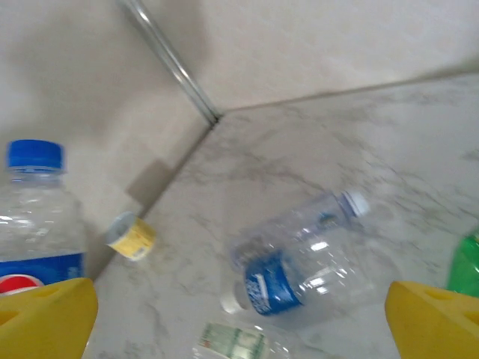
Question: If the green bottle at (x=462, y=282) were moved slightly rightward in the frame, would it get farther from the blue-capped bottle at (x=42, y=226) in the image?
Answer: yes

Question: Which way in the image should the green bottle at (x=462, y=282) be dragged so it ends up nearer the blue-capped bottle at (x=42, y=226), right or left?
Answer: left

